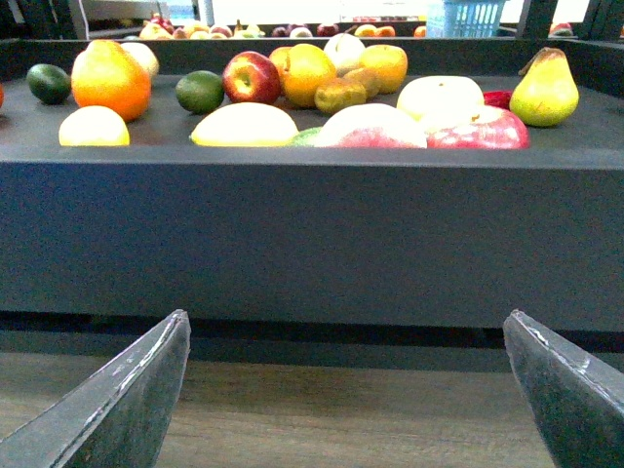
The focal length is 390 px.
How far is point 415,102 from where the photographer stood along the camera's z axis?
1.435 feet

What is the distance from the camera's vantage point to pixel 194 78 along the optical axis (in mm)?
530

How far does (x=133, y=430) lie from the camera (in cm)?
7.4

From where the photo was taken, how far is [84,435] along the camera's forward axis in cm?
6.1

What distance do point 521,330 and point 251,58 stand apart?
53.4 centimetres

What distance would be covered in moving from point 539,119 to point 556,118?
0.02 meters

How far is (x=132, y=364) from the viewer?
0.251 feet

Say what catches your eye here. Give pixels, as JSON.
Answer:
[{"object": "wall", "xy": [341, 243]}]

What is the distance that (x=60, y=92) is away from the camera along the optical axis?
0.61m

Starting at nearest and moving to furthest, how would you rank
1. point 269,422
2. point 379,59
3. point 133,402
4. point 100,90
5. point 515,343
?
1. point 133,402
2. point 515,343
3. point 269,422
4. point 100,90
5. point 379,59

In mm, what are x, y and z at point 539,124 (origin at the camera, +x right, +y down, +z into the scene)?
(286, -144, 483)

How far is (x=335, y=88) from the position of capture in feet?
1.70

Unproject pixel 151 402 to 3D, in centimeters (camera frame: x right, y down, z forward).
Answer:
(-3.3, 3.4, 8.0)

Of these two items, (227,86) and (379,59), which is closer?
(227,86)

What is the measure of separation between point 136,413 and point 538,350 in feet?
0.28

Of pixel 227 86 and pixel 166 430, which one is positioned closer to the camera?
pixel 166 430

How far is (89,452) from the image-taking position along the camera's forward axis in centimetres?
6.2

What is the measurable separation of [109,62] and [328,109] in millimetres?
292
